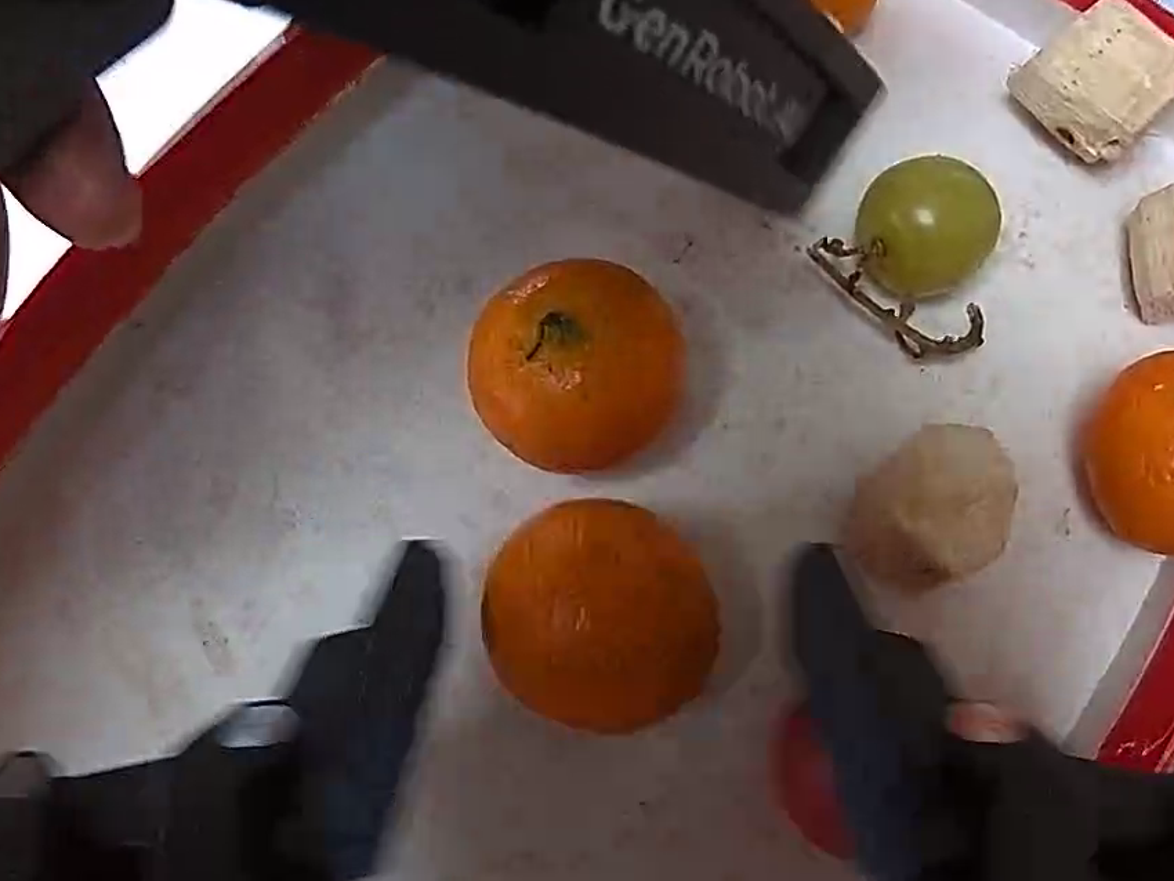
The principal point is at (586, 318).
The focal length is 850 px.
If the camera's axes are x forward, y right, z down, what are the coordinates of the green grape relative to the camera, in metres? (0.142, 0.056, -0.022)
